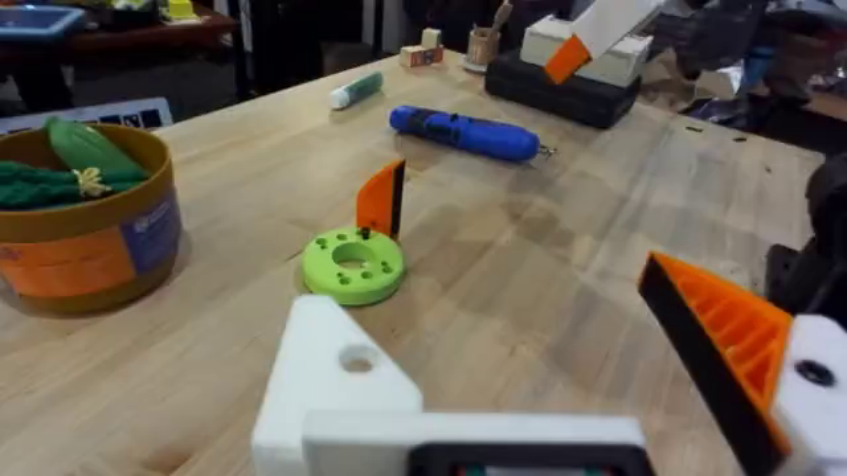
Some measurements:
Question: Check whether the green disc measures more than 8in from side to side.
Answer: Nope

